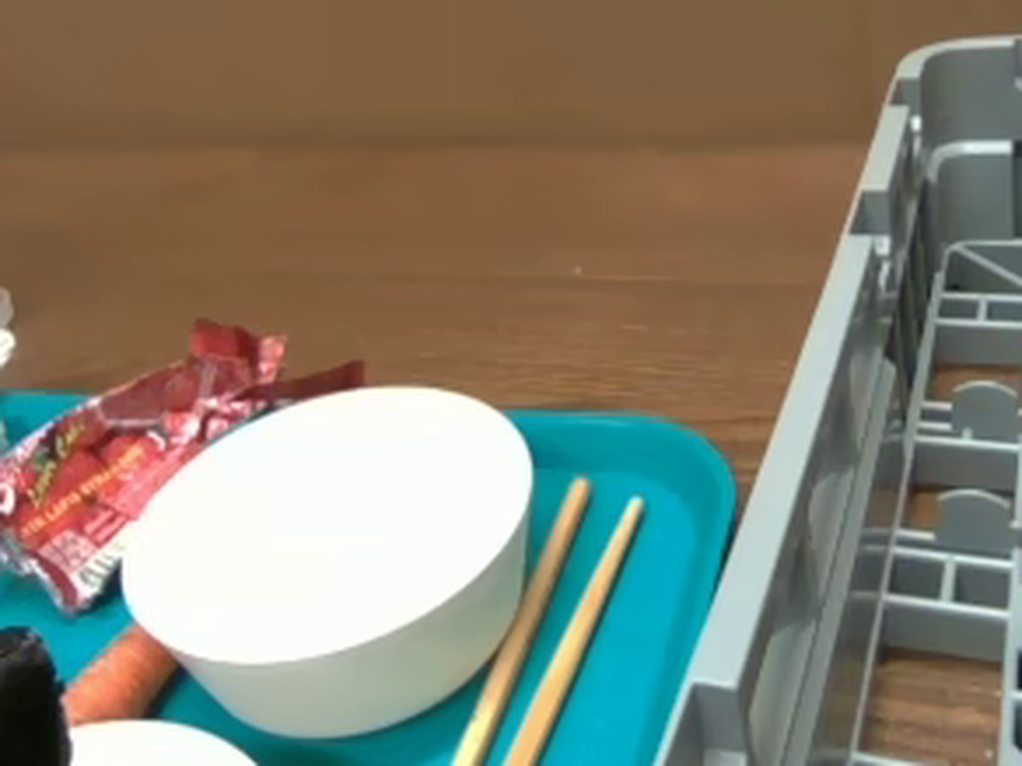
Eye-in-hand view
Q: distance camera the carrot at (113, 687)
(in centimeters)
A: Roughly 32.0 centimeters from the viewpoint.
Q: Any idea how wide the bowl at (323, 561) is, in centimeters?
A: It's about 11.2 centimeters across.
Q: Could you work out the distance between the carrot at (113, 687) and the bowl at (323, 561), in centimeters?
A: That's roughly 6.8 centimeters.
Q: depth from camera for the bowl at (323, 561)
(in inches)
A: It's roughly 12.8 inches from the lens.
